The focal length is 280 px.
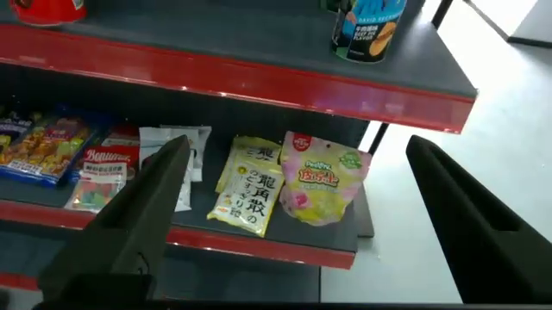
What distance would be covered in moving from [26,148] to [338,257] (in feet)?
2.516

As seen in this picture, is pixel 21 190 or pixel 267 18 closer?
pixel 267 18

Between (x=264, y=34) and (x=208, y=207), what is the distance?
42.7 centimetres

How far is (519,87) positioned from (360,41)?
8.784 feet

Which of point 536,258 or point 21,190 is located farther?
point 21,190

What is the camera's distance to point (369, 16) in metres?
0.277

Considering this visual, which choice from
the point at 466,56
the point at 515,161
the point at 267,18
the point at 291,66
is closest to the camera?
the point at 291,66

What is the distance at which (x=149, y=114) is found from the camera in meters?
0.779

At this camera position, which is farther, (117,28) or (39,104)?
(39,104)

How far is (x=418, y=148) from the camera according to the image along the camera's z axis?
11.5cm

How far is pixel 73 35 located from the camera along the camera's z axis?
0.294 m

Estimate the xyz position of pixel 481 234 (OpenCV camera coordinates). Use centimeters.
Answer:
(5.7, 2.2, 7.8)

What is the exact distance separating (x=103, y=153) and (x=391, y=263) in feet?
3.636

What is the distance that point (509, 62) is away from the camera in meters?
2.464

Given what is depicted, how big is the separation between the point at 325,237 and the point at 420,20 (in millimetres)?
452

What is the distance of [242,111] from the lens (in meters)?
0.737

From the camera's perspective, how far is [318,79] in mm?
294

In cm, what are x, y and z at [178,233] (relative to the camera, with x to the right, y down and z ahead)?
(-21.3, 17.0, 61.9)

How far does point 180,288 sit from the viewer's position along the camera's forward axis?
0.903m

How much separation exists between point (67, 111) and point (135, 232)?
0.865m

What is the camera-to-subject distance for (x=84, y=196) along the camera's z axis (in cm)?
62.1

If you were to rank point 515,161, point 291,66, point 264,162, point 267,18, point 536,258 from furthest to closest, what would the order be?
point 515,161 > point 264,162 > point 267,18 > point 291,66 > point 536,258

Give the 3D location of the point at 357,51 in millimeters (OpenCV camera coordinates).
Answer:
(87, -113, 304)
